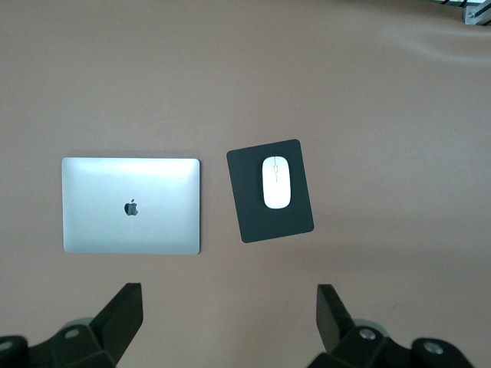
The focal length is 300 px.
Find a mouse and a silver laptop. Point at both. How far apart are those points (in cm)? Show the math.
Mouse: at (277, 191), depth ≈ 64.7 cm
Silver laptop: at (126, 205), depth ≈ 65.3 cm
Gap across the image ≈ 33.2 cm
Depth gap = 65.3 − 64.7 = 0.6 cm
Straight-line distance = √(gap across the image² + depth gap²) = √(33.2² + 0.6²) = 33.2 cm
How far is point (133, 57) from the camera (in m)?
0.647
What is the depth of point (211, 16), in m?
0.644
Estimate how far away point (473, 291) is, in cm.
67.1
